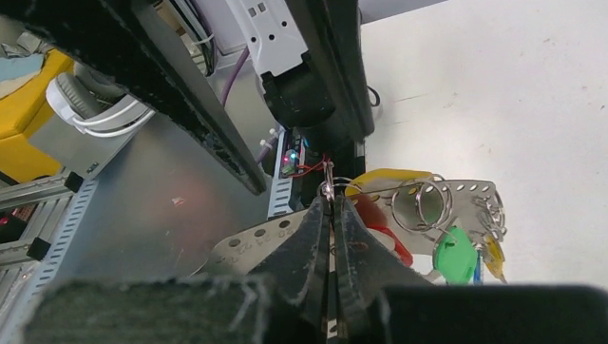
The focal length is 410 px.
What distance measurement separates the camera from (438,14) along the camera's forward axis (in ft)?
2.045

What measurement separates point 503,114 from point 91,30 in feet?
1.545

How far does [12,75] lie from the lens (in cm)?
229.4

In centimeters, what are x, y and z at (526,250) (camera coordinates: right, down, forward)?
(20.8, 7.3, 36.8)

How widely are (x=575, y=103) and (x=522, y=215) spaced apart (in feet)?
0.522

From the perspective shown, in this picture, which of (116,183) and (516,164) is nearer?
(516,164)

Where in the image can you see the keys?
[454, 253]

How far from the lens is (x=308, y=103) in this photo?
1.537 ft

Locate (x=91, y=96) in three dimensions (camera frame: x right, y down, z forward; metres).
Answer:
(-0.392, -0.141, 0.786)

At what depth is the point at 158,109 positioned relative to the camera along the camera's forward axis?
0.391ft

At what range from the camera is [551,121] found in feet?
1.428

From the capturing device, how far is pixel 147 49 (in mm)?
106

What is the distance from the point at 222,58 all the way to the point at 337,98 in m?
0.716

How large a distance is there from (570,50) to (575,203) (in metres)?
0.223

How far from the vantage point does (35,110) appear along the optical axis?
2.085 metres

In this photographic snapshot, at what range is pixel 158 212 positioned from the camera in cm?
60.7

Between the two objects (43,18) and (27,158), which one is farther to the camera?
(27,158)

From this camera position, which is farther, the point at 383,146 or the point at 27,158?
the point at 27,158
